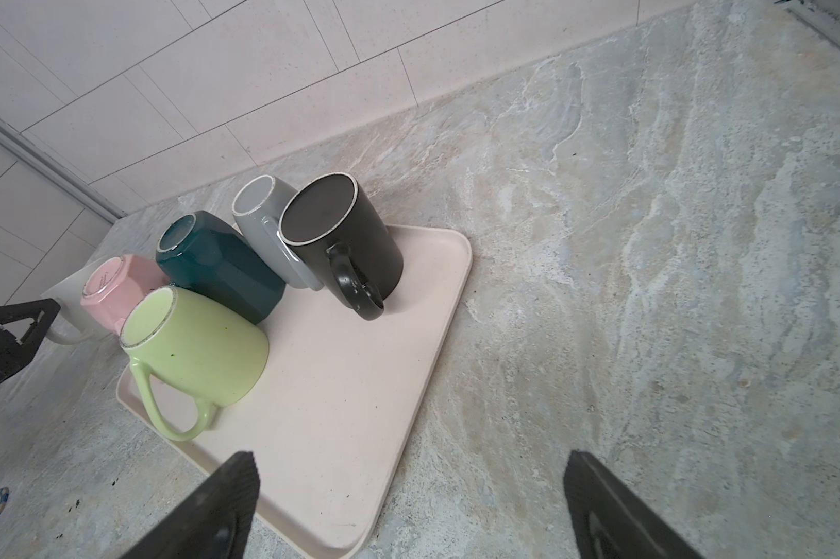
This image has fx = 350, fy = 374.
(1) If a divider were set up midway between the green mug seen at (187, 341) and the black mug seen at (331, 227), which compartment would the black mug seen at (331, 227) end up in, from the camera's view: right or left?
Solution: right
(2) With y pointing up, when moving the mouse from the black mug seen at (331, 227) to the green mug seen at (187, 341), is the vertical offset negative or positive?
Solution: negative
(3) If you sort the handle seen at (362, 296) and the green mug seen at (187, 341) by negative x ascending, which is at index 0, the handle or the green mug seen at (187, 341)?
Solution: the handle
